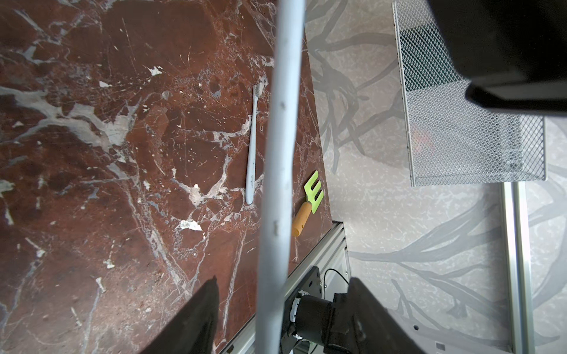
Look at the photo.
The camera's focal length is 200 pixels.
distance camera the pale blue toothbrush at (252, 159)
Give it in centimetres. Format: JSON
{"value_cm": 30.6}

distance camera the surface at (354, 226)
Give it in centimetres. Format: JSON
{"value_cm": 61.5}

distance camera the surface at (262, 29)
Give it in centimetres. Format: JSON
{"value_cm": 36.9}

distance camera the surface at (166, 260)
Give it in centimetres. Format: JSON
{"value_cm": 20.1}

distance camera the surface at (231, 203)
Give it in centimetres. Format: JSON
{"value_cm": 27.5}

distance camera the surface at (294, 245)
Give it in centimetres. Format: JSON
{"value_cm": 39.5}

